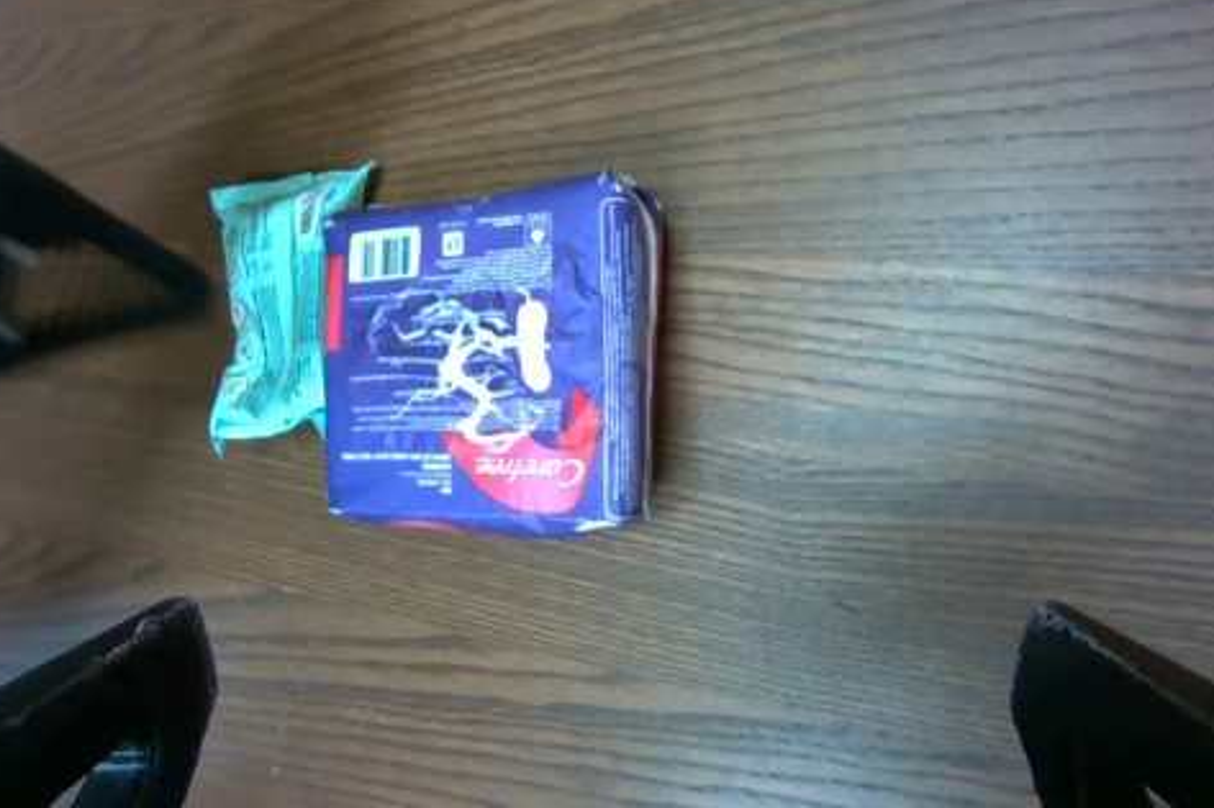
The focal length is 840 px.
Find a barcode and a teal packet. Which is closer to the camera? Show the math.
Barcode: pixel (386, 252), depth ≈ 31.1 cm
Teal packet: pixel (270, 396), depth ≈ 37.0 cm
Compare the depths: 31.1 < 37.0
Answer: barcode
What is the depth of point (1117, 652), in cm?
7.6
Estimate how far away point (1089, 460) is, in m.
0.27
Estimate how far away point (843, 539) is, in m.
0.30
